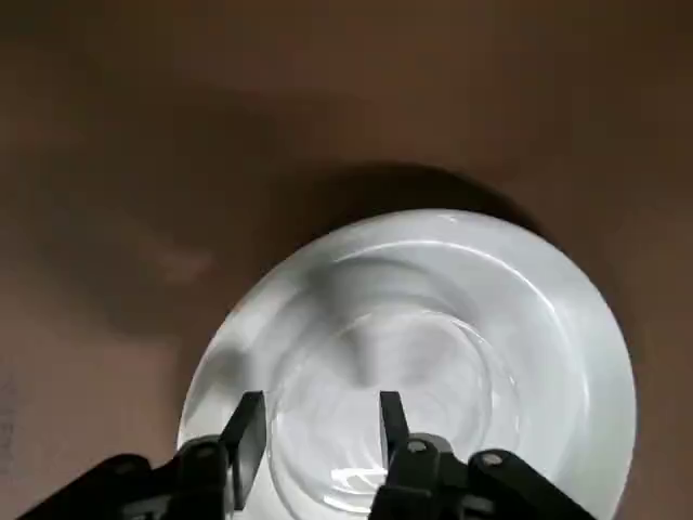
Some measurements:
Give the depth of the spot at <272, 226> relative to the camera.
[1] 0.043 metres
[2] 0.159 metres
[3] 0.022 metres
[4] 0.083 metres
[2] 0.159 metres

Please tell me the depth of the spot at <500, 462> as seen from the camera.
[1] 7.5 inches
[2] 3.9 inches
[2] 3.9 inches

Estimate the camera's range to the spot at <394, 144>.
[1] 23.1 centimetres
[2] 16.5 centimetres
[2] 16.5 centimetres

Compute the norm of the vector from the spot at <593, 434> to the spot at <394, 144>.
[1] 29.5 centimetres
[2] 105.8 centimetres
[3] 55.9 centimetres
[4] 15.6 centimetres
[4] 15.6 centimetres

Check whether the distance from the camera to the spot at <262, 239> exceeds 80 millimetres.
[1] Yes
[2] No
[1] Yes

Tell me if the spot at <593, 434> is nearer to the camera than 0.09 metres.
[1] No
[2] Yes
[1] No

